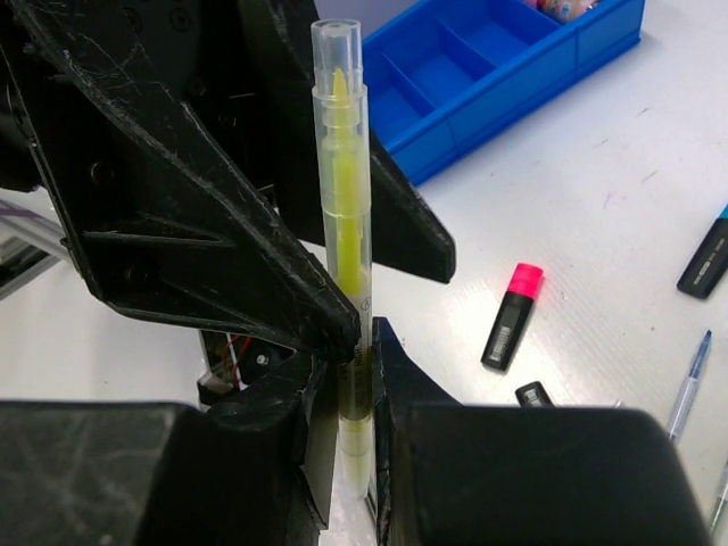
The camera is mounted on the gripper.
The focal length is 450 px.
Q: Judging by the image, how wide do you think the pink-capped highlighter is, in cm? Round it. Answer in JSON.
A: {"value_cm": 3}
Q: I need the length of the pink-capped highlighter. [cm] Round it. Answer in JSON.
A: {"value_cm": 10}
